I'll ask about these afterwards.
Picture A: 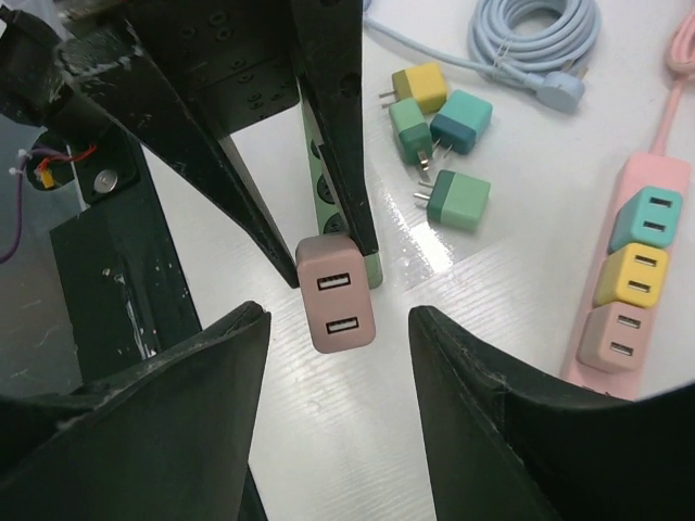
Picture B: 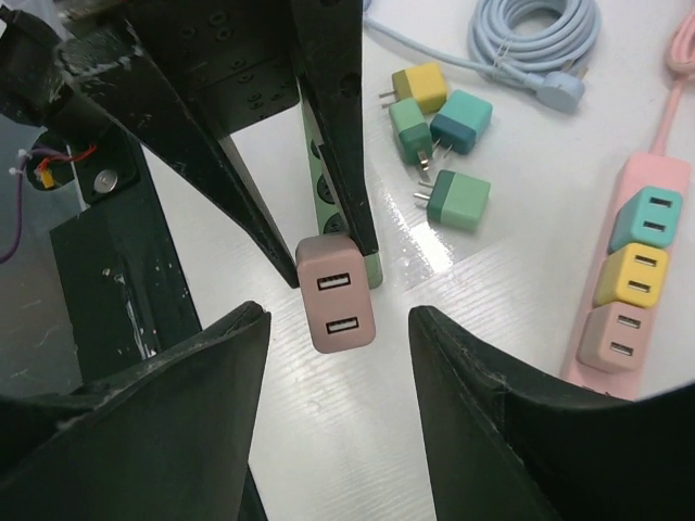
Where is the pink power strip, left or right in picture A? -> Right.
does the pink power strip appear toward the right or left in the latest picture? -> Right.
